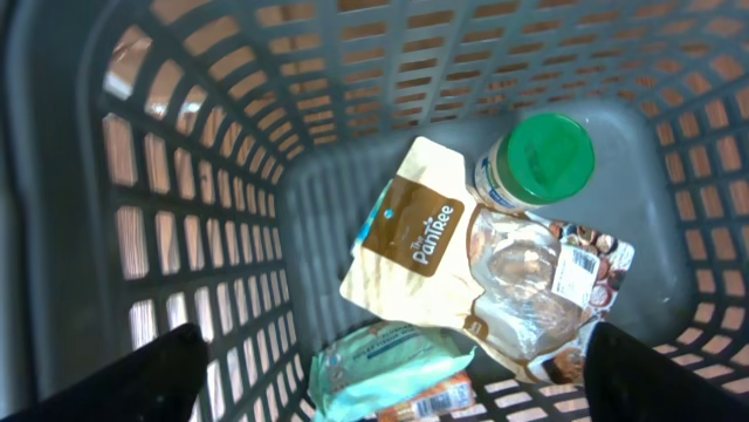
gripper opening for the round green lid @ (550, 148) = 6.4 centimeters
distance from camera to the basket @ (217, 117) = 21.3 centimeters
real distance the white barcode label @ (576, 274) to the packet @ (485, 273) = 8.0 centimeters
